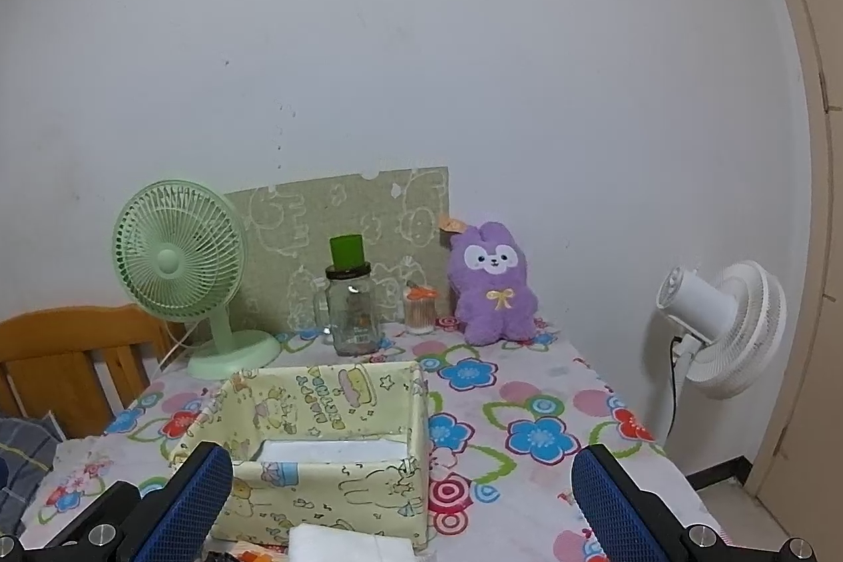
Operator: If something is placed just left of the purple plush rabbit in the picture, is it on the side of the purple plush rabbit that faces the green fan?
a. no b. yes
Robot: b.
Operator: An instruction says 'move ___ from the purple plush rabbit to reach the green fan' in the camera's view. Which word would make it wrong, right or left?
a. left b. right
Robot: b.
